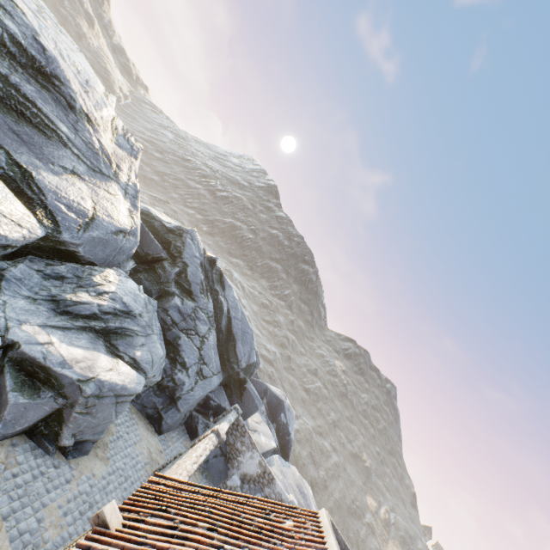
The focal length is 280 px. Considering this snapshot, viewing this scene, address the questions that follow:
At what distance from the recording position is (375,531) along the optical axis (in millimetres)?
49781

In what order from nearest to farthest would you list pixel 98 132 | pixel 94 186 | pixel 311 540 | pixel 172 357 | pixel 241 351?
1. pixel 311 540
2. pixel 94 186
3. pixel 98 132
4. pixel 172 357
5. pixel 241 351

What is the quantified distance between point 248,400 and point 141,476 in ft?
33.0

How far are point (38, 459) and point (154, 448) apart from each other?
6.14 m

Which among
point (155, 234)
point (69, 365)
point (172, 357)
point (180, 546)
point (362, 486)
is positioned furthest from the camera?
point (362, 486)

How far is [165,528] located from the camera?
511 centimetres

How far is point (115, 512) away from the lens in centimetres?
498

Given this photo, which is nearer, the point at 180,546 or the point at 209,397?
the point at 180,546

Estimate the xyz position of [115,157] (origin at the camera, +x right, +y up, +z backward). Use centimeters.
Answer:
(-796, 586, -1373)

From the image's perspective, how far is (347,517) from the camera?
44.2m

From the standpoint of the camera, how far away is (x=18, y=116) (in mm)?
9422

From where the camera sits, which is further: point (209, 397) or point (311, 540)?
point (209, 397)

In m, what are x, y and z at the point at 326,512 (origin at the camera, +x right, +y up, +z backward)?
(1.24, -5.74, -6.64)

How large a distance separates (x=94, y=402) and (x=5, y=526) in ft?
9.68

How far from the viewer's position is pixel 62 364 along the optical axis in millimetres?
8000

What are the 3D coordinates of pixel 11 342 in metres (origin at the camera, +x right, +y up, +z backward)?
(-7.10, -1.82, -7.41)

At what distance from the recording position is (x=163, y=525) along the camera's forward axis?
16.9ft

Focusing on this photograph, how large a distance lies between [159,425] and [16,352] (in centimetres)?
871

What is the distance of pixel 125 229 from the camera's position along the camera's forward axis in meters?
12.4

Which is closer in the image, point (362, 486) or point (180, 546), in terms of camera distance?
point (180, 546)

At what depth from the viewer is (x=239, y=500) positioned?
21.2 feet

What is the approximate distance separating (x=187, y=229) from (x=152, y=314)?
833cm

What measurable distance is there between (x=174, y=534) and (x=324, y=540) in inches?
117
